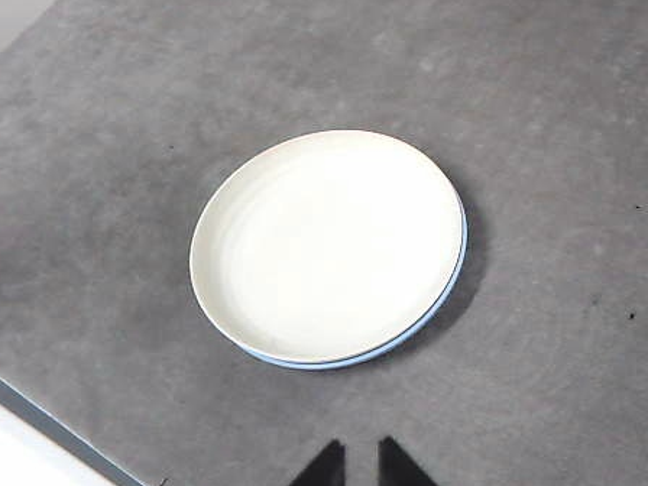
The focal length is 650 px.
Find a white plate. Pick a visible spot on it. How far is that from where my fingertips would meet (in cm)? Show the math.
Where the fingertips would meet: pixel (364, 461), depth ≈ 12.3 cm
White plate: pixel (326, 252), depth ≈ 49.5 cm
Ahead = object depth - fingertip depth = 49.5 - 12.3 = 37.2 cm
Right of the fingertips ≈ -2.6 cm
Down from the fingertips ≈ -7.0 cm
Straight-line distance = sqrt(ahead^2 + right^2 + down^2) = sqrt(37.2^2 + (-2.6)^2 + (-7.0)^2) = 37.9 cm
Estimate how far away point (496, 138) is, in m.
0.520
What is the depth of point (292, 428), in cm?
43.9
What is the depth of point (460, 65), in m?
0.571
